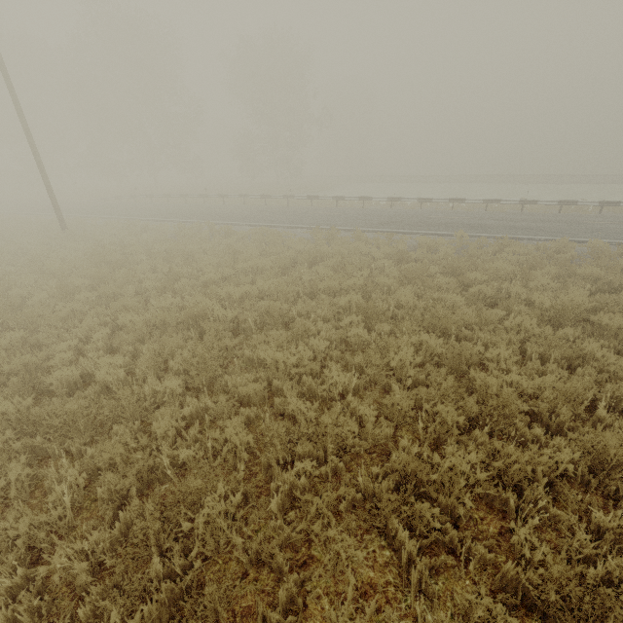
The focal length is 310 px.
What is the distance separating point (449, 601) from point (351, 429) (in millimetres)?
1761

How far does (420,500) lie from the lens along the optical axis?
11.5ft

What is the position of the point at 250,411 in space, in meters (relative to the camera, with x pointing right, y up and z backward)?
(-0.93, -1.53, -4.77)

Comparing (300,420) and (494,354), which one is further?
(494,354)

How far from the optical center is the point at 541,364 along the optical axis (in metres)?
5.98

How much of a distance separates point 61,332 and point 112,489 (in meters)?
4.82

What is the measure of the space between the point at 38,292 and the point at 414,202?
75.8 feet

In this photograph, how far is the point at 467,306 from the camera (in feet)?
25.4

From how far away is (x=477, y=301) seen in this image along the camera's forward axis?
8.48 m

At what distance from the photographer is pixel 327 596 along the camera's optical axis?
2.89 m

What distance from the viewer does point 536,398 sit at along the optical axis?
16.9ft

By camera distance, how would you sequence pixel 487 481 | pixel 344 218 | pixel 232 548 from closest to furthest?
pixel 232 548 → pixel 487 481 → pixel 344 218

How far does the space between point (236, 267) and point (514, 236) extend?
12.2m

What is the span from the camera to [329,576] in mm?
3012

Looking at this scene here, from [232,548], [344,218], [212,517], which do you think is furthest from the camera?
[344,218]

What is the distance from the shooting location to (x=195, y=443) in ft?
14.1

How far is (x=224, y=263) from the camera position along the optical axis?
35.5 ft

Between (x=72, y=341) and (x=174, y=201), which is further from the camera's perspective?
(x=174, y=201)

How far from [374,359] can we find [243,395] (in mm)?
2284

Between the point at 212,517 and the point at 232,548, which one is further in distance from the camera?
the point at 232,548

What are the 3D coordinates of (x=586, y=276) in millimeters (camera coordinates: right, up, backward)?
(7925, 996, -8977)
